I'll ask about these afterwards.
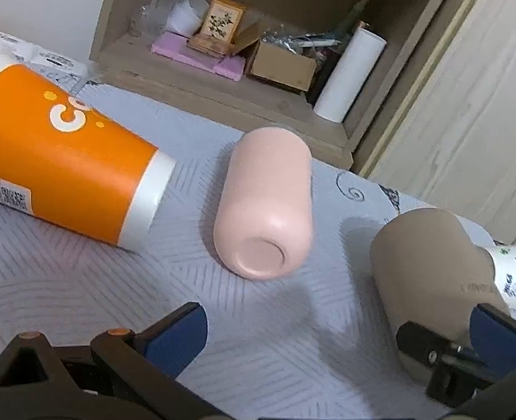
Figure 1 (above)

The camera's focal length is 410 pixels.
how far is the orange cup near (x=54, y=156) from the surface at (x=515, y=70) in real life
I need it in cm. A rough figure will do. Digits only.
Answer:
64
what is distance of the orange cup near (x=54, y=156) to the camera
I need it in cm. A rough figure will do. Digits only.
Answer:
19
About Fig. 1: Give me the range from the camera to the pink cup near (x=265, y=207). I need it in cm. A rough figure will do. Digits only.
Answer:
23
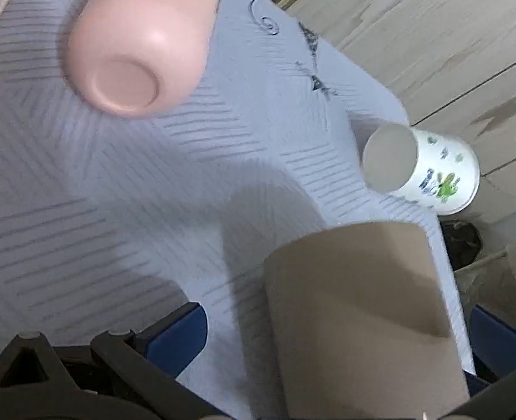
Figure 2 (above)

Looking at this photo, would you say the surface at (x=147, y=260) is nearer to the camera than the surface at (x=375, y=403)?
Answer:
no
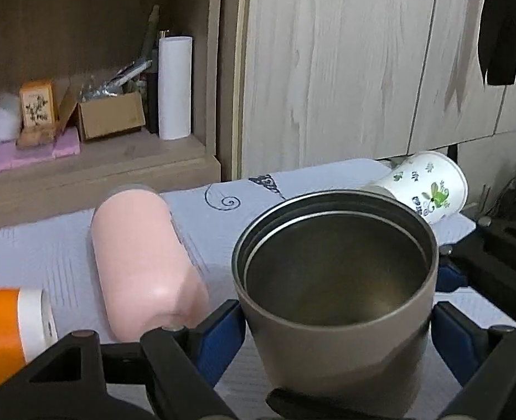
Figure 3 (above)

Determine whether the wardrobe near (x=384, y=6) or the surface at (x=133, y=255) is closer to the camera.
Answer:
surface at (x=133, y=255)
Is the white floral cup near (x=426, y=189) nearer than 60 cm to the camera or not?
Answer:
yes
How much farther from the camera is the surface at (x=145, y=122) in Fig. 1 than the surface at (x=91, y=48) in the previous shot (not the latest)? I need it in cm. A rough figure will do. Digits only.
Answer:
21
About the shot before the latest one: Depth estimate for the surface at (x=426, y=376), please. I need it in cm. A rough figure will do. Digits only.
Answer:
12
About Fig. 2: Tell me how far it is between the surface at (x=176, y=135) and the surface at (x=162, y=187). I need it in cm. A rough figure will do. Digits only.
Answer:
3
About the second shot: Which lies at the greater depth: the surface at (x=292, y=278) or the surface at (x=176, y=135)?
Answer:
surface at (x=176, y=135)
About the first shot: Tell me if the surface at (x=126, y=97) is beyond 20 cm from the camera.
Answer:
yes
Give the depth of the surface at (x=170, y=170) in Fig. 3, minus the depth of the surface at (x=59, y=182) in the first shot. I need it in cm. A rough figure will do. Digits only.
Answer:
45
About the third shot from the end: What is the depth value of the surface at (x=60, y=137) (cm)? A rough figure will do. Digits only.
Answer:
19
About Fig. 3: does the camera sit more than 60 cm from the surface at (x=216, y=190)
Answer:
no
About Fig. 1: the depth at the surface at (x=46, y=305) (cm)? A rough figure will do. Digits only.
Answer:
19
